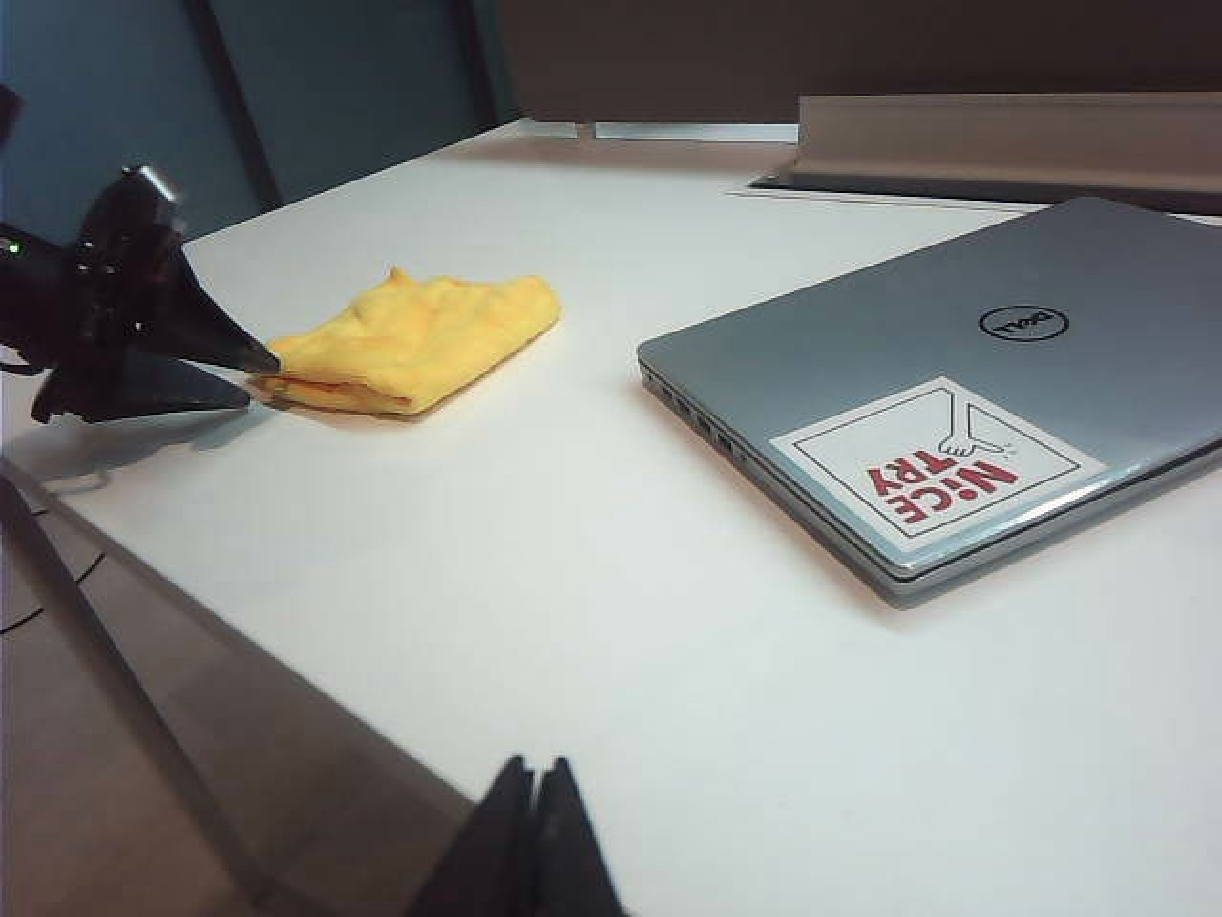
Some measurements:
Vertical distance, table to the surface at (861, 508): 18 millimetres.
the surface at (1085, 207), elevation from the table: 18 millimetres.
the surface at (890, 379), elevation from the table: 19 millimetres.
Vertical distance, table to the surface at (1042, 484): 18 millimetres.
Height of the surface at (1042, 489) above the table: 18 millimetres.
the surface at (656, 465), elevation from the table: 0 millimetres.
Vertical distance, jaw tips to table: 141 millimetres.
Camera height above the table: 221 millimetres.
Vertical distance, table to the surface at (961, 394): 19 millimetres.
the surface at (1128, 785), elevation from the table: 0 millimetres.
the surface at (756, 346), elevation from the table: 19 millimetres.
